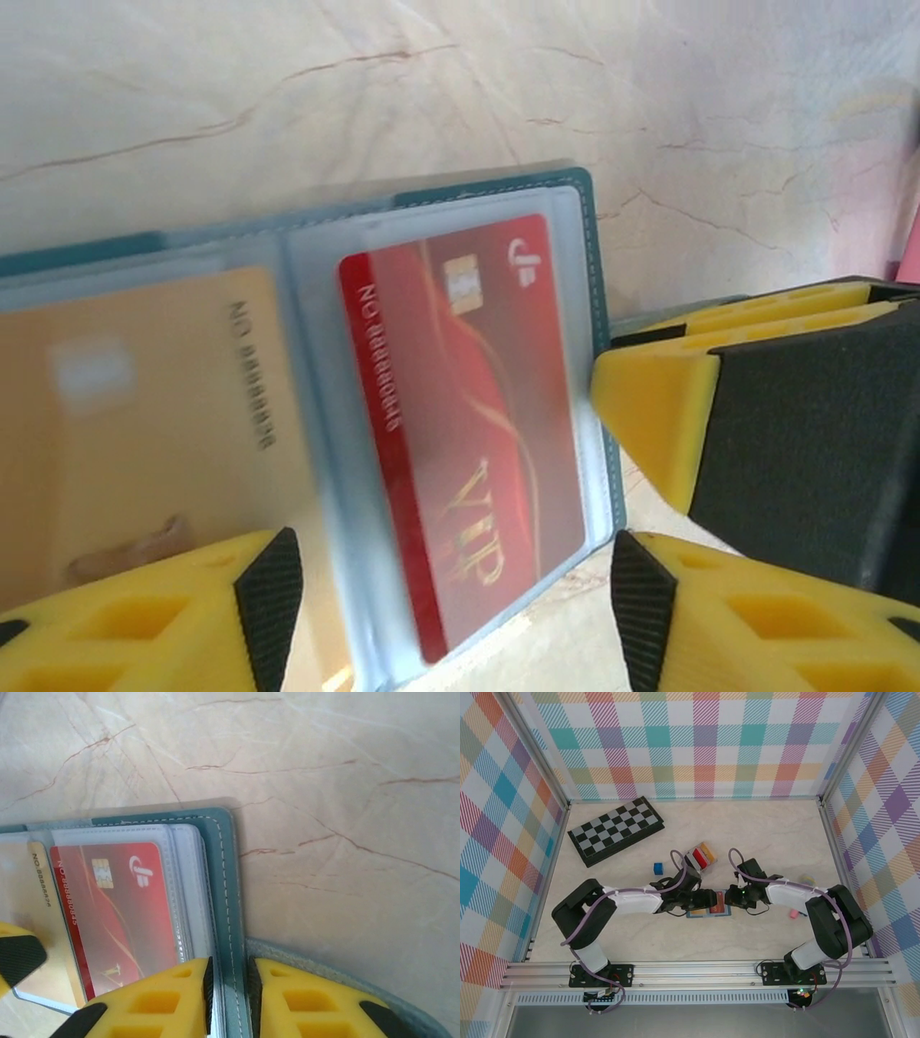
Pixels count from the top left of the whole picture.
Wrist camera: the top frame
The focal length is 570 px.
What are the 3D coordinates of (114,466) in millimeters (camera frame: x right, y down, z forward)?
(-48, 17, 79)

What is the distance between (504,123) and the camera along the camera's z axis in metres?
0.13

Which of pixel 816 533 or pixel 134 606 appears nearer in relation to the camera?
pixel 134 606

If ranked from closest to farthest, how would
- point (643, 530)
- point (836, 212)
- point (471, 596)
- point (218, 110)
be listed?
1. point (218, 110)
2. point (471, 596)
3. point (643, 530)
4. point (836, 212)

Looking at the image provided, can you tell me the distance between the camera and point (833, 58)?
9.03 inches

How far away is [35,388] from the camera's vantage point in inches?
2.88

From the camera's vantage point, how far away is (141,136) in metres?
0.09

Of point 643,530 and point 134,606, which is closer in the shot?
point 134,606

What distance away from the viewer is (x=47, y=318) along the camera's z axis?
0.244 ft

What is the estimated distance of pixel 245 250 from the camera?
0.302ft

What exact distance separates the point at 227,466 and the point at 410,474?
3.4 centimetres

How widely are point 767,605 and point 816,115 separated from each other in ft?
0.75

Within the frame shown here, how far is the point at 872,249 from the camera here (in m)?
0.28

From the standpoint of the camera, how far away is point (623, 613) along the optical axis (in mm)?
89

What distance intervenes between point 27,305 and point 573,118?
0.401 ft

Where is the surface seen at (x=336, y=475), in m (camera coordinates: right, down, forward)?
(-0.021, 0.023, 0.102)

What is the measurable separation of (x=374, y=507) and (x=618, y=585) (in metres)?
0.04
